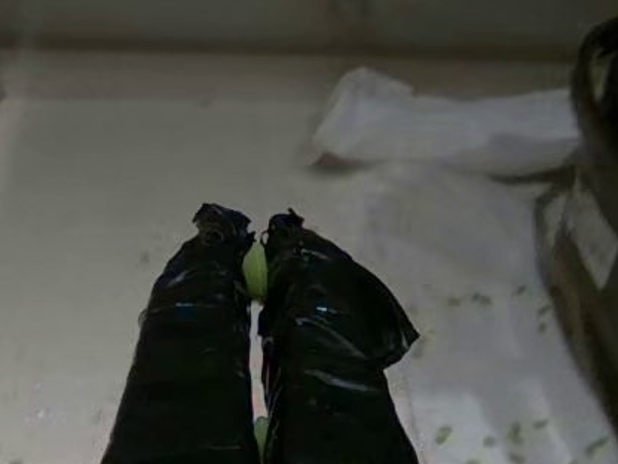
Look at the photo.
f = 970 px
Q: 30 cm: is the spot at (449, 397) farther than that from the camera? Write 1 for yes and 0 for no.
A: 1
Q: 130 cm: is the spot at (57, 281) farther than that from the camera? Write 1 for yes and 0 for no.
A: 0
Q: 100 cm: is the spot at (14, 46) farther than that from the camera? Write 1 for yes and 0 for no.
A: 0
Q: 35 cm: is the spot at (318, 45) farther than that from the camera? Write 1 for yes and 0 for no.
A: 1
